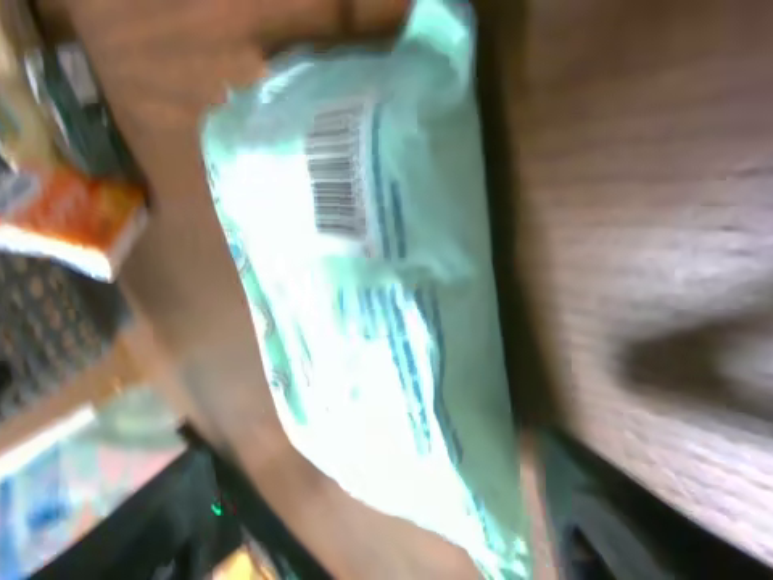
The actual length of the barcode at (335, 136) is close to 2.3 cm.
